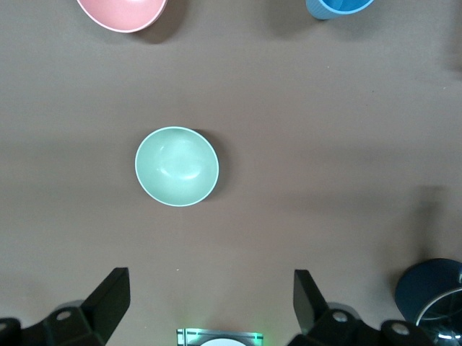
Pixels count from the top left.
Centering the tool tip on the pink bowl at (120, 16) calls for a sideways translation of 0.155 m left.
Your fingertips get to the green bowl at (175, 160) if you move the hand 0.088 m left, 0.045 m up and 0.345 m forward.
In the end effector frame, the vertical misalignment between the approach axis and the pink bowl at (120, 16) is 0.267 m up.
